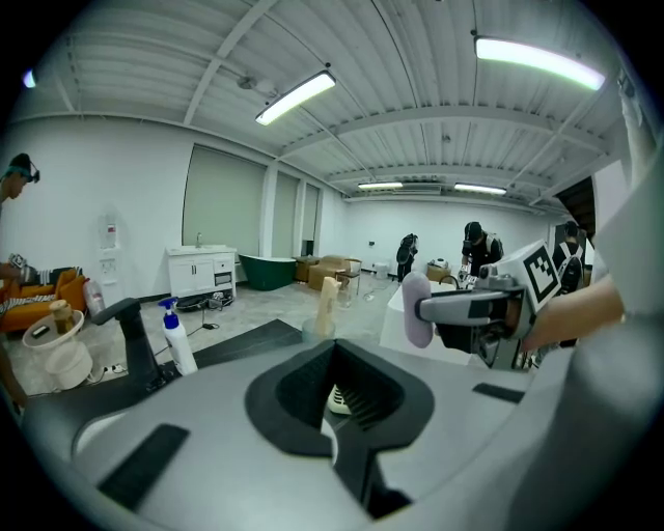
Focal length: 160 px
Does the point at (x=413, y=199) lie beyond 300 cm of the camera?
yes
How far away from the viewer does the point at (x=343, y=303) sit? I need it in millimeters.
Close to 2451 mm.
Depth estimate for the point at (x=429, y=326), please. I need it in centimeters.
15.6 cm.
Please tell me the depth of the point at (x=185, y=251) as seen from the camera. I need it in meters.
Maybe 1.573 m.
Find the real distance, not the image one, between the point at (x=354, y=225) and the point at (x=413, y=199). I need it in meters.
That's roughly 1.963 m.
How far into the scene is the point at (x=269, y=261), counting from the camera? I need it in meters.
It's about 2.494 m away.
